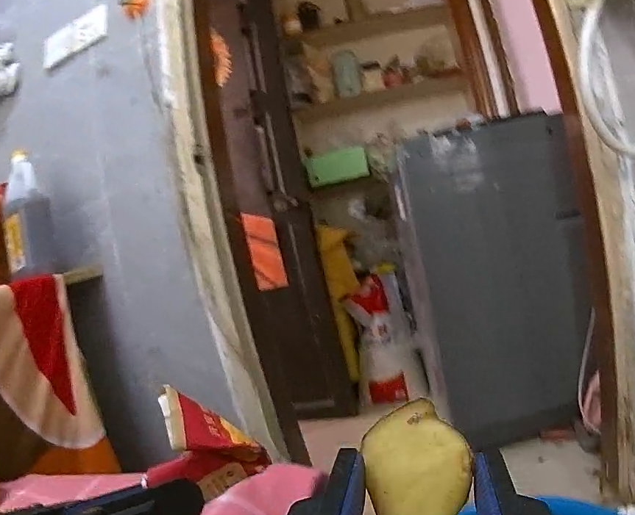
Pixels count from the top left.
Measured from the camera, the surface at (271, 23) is one hundred fifty-nine centimetres away.
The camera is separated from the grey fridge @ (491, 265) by one hundred five centimetres.
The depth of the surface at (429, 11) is one hundred eighty-seven centimetres.
